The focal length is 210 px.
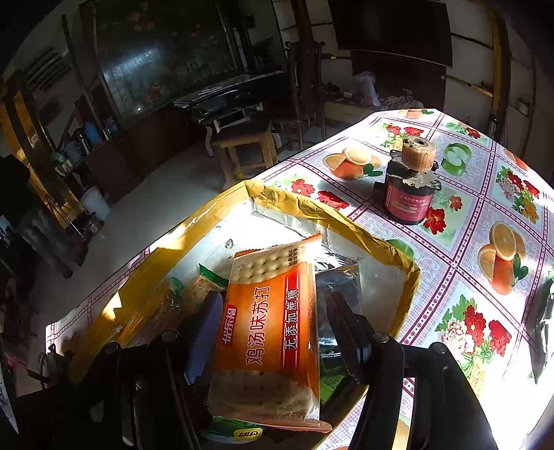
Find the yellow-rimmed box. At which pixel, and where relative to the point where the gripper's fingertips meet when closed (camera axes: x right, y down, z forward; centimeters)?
[346,222], offset (6.0, -5.1, 4.0)

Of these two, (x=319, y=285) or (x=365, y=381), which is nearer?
(x=365, y=381)

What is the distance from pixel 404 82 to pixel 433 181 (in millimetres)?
2256

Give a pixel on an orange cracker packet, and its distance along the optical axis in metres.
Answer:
[270,332], 0.102 metres

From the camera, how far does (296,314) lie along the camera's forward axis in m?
0.104

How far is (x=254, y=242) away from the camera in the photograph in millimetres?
217

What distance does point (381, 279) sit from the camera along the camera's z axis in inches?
6.23

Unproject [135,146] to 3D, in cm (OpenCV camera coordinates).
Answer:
(-170.1, -114.0, 203.9)

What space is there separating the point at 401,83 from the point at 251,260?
7.904ft

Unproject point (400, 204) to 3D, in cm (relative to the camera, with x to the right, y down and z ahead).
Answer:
(13.0, -3.5, 18.8)

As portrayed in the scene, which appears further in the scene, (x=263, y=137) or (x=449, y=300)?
(x=263, y=137)

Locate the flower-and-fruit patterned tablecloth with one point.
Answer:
(485,215)

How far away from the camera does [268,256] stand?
0.455ft

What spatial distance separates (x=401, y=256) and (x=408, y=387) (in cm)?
10.5

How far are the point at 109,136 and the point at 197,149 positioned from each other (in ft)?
3.838

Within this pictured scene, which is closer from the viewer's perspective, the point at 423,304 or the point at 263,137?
the point at 423,304

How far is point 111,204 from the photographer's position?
2.111m

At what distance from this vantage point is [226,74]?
233.7cm

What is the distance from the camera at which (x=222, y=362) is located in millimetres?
99

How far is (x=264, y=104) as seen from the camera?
157.9 centimetres
